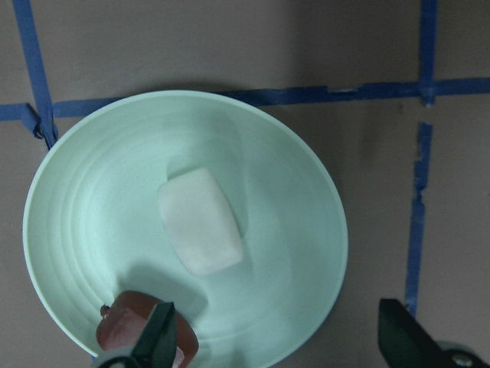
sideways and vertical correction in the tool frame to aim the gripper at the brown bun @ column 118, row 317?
92mm left / 30mm down
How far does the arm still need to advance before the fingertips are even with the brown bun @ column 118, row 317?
54mm
